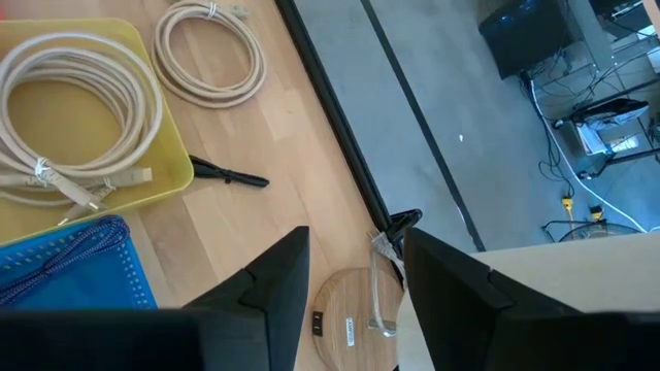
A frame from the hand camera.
sideways move needed to align with the shallow yellow plastic tray at pixel (67,127)?
[1] right by 28.1 centimeters
[2] left by 28.1 centimeters
Answer: [2]
sideways move needed to align with the blue basket at pixel (101,282)?
[1] left by 22.8 centimeters
[2] right by 22.8 centimeters
Answer: [1]
Does the TCP fall short of the shallow yellow plastic tray at pixel (67,127) after 20 centimeters along its heading?
[1] No
[2] Yes
Answer: [2]
Would the hand remain short of the blue basket at pixel (101,282) following a 30 centimeters forward move along its axis?
[1] Yes
[2] No
Answer: [2]
